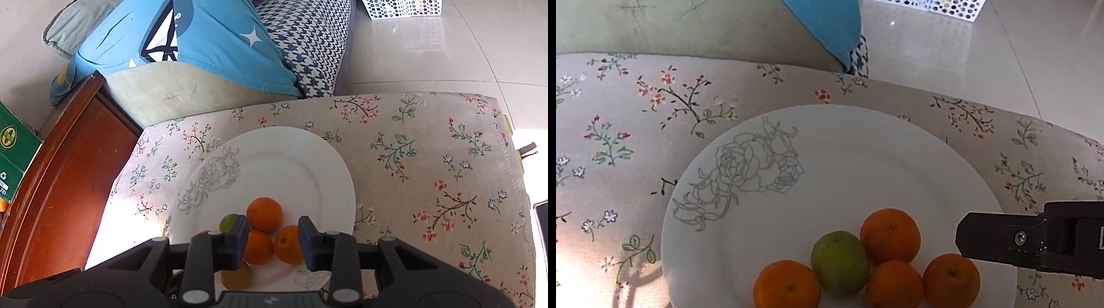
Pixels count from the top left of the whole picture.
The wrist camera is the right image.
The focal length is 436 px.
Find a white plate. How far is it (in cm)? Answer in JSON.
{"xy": [830, 164], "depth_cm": 27.9}
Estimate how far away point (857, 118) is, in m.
0.293
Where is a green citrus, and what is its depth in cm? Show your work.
Location: (839, 263)
Opposite edges: (824, 234), (856, 293)
Size in pixels = √((856 - 824)² + (293 - 234)²) = 67 px
Actual size ≈ 3.4 cm
Depth = focal length · actual size / size in pixels = 436 · 3.4 / 67 = 22.1 cm
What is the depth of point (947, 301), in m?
0.209
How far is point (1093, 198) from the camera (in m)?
0.285
